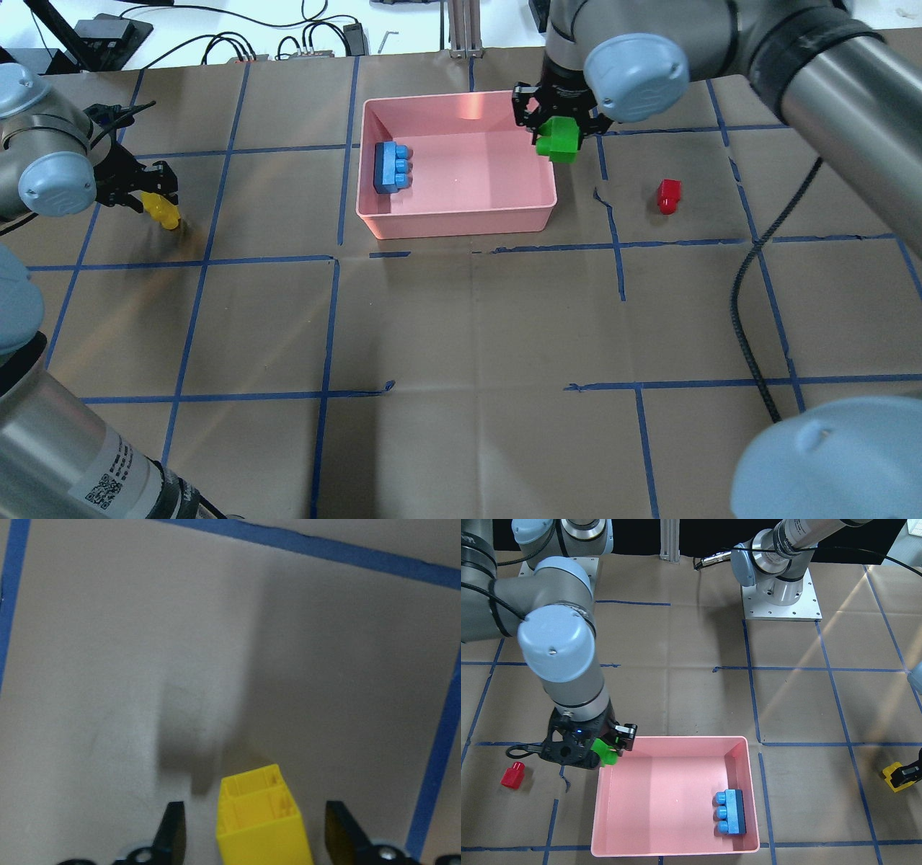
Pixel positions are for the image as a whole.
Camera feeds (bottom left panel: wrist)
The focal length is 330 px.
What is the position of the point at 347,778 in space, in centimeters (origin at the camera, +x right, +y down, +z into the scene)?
(6.2, 4.6, 18.1)

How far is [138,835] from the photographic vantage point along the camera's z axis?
185 mm

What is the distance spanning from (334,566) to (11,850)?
235 mm

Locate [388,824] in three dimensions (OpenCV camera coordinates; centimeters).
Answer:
(8.6, 7.2, 18.3)

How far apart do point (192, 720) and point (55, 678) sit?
0.251ft

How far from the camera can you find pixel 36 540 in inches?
6.82

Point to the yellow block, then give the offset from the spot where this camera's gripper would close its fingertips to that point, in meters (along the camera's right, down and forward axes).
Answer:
[262, 817], offset (-0.001, -0.010, -0.033)

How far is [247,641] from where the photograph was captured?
176mm

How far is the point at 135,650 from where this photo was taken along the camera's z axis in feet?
0.581

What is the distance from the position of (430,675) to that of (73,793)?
203 mm

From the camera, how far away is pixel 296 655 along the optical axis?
0.177 m

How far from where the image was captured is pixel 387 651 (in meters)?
0.176

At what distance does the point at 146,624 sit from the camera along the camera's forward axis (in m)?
0.176

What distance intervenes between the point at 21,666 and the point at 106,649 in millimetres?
47

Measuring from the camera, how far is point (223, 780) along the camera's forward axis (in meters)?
0.168
